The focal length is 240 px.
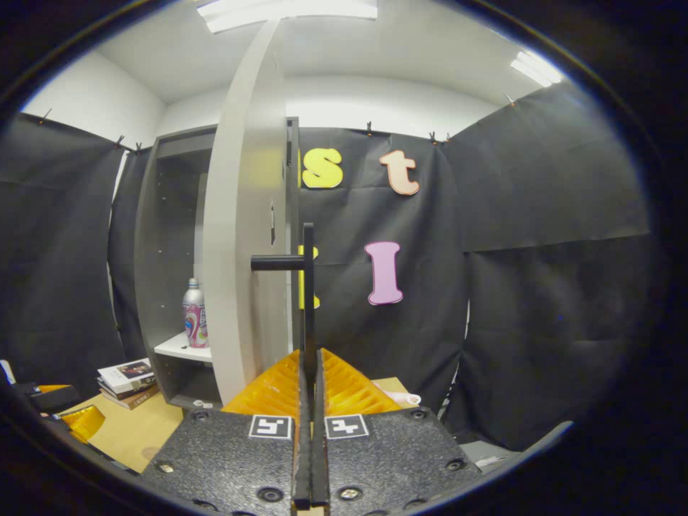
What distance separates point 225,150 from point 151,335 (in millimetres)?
309

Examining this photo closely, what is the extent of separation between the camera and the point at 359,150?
0.84 meters

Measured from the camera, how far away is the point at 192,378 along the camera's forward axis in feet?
0.96

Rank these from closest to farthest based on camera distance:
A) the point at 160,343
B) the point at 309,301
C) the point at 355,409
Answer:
the point at 355,409 < the point at 309,301 < the point at 160,343

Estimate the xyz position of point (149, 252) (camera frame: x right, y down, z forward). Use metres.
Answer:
(-0.275, -0.011, 0.242)

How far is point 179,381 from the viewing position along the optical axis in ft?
0.83

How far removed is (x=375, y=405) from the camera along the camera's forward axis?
0.07 m

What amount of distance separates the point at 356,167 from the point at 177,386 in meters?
0.93

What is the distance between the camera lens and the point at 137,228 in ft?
0.71

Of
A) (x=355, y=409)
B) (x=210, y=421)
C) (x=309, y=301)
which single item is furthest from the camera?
(x=309, y=301)

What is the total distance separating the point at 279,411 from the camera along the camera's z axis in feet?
0.23

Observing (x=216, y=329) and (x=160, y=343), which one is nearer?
(x=216, y=329)

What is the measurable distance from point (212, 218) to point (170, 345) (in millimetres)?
296

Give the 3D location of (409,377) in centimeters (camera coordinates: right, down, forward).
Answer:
(30.4, 57.1, 84.1)

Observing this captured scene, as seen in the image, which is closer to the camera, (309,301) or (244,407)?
(244,407)

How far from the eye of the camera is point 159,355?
22.5 centimetres

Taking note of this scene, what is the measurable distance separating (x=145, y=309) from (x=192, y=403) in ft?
0.60

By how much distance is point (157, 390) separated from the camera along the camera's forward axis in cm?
28.8

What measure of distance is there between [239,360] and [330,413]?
5.2 cm

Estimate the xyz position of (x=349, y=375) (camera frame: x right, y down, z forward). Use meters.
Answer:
(0.005, 0.066, 0.102)

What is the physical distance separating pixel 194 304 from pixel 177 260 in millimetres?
108

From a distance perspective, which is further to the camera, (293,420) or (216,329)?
(216,329)

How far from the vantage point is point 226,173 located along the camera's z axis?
0.09m
